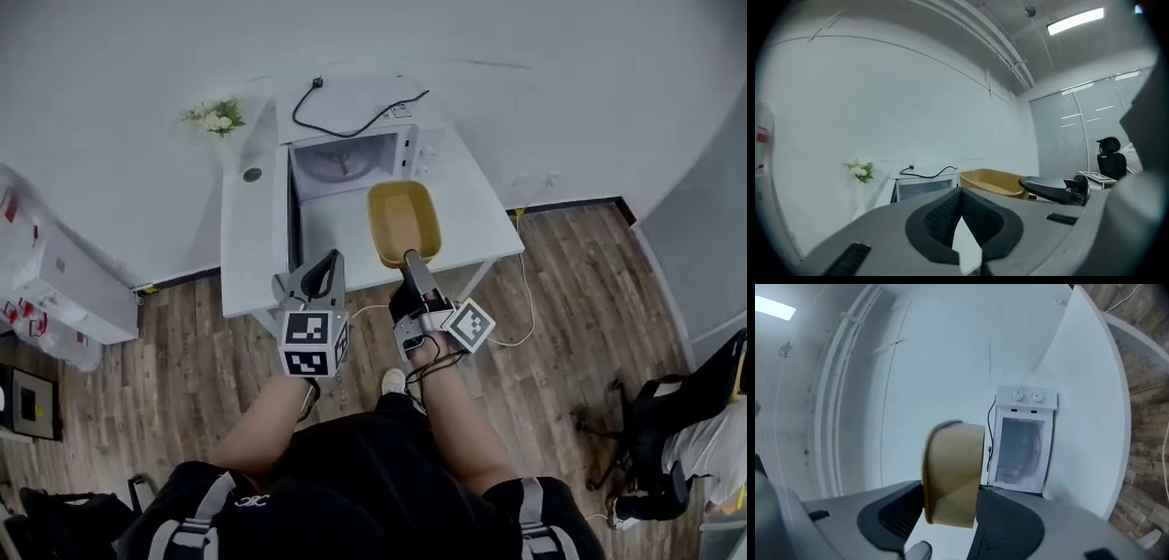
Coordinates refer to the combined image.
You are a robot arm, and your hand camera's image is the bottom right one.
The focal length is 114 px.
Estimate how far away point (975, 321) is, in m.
0.822
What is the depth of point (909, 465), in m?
1.099
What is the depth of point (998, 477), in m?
0.484
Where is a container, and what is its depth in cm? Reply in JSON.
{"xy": [951, 472], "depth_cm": 8.4}
